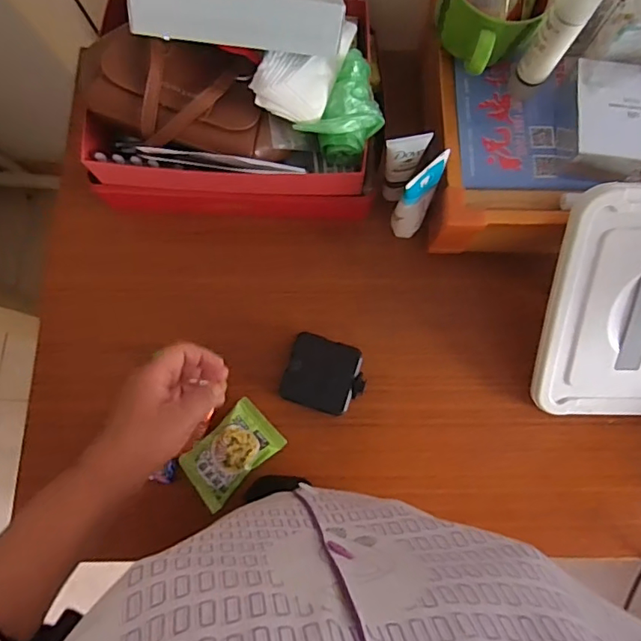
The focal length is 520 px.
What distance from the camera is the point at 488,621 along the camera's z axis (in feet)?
0.789

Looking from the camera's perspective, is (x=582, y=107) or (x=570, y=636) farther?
(x=582, y=107)

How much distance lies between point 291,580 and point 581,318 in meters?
0.373

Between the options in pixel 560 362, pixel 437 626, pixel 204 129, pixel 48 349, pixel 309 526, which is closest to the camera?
pixel 437 626

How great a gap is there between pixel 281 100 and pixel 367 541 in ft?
1.183

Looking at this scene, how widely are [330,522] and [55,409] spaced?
14.44 inches

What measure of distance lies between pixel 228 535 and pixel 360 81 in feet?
1.317

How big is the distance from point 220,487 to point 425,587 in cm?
31.0

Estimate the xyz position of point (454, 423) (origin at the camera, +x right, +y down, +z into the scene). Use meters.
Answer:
(0.144, 0.108, 0.558)

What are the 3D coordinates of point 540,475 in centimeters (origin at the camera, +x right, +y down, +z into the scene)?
(23.0, 15.9, 54.9)

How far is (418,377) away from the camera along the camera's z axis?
57.0cm

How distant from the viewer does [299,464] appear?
1.791ft

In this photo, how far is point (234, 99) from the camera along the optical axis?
0.475 metres

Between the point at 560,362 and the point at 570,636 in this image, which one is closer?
the point at 570,636

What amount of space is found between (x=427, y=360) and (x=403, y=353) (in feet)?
0.092

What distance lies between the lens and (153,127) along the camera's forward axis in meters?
0.470

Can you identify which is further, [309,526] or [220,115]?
[220,115]

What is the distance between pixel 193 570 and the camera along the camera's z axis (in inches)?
10.31

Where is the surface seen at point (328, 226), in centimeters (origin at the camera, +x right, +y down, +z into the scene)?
(1.0, -11.2, 59.8)

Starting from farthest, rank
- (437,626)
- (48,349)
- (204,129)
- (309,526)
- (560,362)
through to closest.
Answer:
(48,349) → (560,362) → (204,129) → (309,526) → (437,626)

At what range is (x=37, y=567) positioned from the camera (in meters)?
0.351

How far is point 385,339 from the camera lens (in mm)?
582

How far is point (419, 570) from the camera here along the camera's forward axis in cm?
28.3
